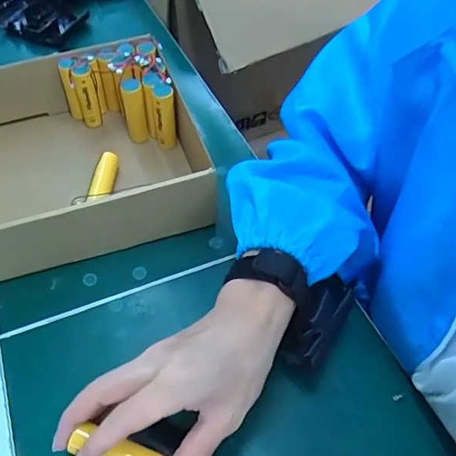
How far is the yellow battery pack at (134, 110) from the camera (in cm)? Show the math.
Edge pixels: (128, 77), (140, 143)
Real size ~ 7.4 cm
Size in pixels = sqrt((140 - 128)**2 + (143 - 77)**2) = 67 px
Focal length ~ 460 px
Distance from the camera = focal length * real size / size in pixels = 460 * 7.4 / 67 = 50.8 cm
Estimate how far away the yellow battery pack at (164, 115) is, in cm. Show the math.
Edge pixels: (162, 81), (167, 148)
Real size ~ 7.3 cm
Size in pixels = sqrt((167 - 162)**2 + (148 - 81)**2) = 67 px
Distance from the camera = focal length * real size / size in pixels = 460 * 7.3 / 67 = 50.1 cm
